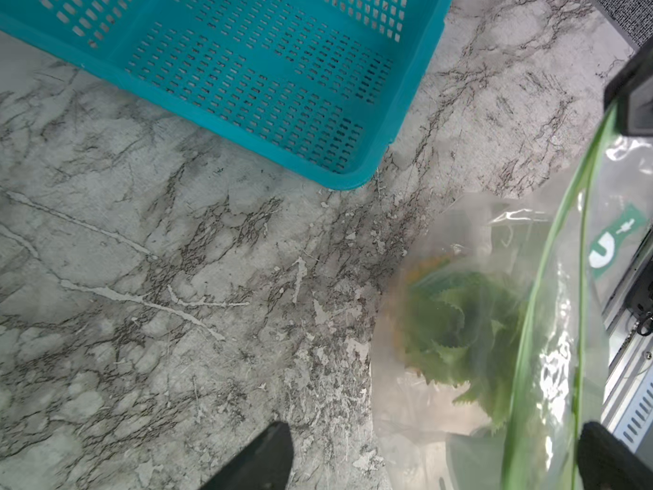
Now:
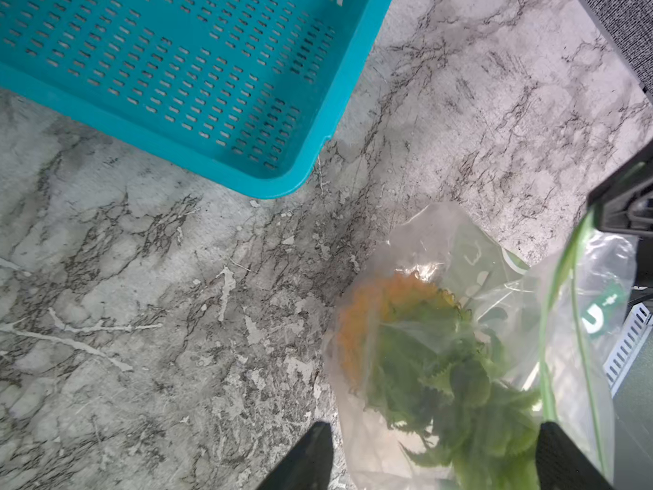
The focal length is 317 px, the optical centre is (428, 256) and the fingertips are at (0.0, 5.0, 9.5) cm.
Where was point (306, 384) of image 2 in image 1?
[362, 363]
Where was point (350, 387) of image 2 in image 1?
[399, 367]
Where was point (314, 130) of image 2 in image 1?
[380, 133]
